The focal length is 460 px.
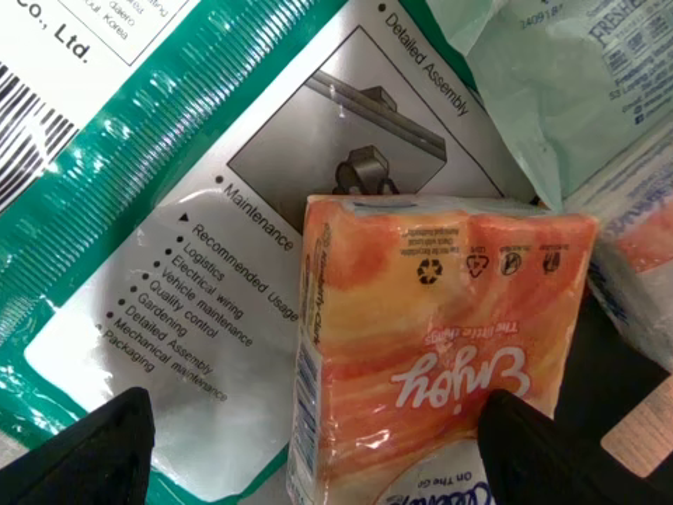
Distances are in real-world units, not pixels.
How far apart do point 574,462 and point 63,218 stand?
0.327 ft

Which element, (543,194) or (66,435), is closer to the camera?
(66,435)

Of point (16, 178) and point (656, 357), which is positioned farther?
point (656, 357)

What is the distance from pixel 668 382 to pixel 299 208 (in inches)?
3.82

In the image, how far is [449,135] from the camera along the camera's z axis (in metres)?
0.099

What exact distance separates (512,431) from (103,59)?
103 millimetres

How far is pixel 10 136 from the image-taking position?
8.4 cm

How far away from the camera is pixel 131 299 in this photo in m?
0.095

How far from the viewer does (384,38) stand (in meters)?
0.092

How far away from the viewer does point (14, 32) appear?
81 mm

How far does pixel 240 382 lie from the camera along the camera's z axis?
10.3 centimetres

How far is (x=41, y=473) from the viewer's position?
5.9 centimetres

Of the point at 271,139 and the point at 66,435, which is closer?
the point at 66,435

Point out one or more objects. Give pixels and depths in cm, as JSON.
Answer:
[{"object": "green-and-silver pouch", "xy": [73, 183], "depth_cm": 8.8}, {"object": "orange tissue pack", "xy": [436, 335], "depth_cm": 8.1}, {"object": "pale green packet", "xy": [589, 84], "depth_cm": 8.6}]

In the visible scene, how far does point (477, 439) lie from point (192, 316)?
0.065 m

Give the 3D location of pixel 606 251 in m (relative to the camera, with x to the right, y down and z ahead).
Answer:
(0.052, 0.000, 0.090)

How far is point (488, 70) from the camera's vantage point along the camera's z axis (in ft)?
0.295

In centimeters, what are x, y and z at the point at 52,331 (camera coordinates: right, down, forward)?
(-6.1, 1.7, 9.4)
